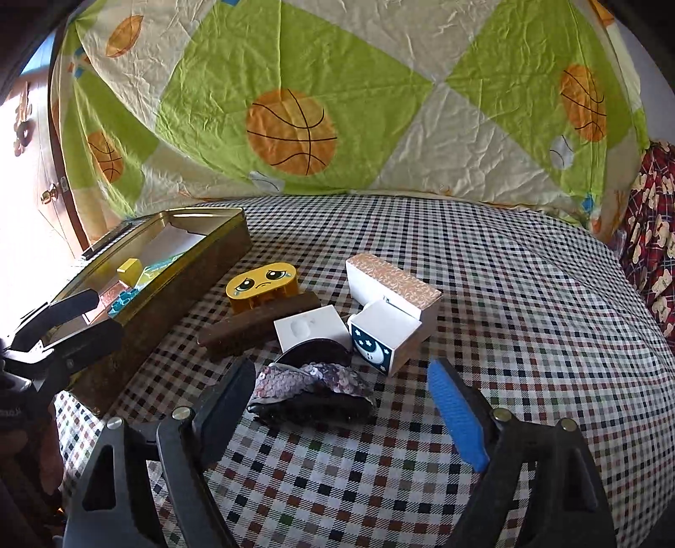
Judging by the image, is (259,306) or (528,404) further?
(259,306)

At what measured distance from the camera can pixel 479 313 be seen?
0.204 meters

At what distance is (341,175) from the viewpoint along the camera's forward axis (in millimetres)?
401

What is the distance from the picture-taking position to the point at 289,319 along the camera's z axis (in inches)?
7.22

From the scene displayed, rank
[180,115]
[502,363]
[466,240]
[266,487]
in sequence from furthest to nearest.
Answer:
[180,115]
[466,240]
[502,363]
[266,487]

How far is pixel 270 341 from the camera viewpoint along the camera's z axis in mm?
194

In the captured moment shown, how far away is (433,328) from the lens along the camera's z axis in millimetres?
185

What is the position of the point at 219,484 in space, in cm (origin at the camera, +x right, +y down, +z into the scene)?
(-7.0, 11.2, 10.6)

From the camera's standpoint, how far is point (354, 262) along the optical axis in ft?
0.658

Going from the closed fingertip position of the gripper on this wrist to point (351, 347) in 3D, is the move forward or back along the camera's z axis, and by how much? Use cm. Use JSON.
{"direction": "forward", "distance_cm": 4.9}

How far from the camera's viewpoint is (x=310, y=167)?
0.393 m

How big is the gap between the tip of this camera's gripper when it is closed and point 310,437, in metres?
0.053

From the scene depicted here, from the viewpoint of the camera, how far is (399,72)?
276 millimetres

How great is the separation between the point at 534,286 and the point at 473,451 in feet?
0.802

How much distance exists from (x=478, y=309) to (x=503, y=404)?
9.5 cm

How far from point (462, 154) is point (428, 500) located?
17.12 inches

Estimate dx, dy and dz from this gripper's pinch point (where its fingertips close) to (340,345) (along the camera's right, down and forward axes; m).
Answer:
(-0.001, -0.005, 0.013)

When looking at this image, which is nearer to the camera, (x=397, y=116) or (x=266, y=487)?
(x=266, y=487)

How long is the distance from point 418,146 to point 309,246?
0.239 m

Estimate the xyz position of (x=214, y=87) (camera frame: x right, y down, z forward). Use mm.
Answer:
(-217, -348, 303)

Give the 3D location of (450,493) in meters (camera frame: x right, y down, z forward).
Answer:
(0.059, 0.109, 0.097)

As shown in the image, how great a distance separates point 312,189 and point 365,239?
7.51 inches

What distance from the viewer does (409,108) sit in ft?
1.022

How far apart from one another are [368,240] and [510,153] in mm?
298

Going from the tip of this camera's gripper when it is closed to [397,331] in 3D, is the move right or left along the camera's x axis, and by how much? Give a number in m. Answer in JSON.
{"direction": "right", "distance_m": 0.034}

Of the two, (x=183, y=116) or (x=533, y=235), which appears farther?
(x=183, y=116)

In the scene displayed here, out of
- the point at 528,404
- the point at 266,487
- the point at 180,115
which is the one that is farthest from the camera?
the point at 180,115
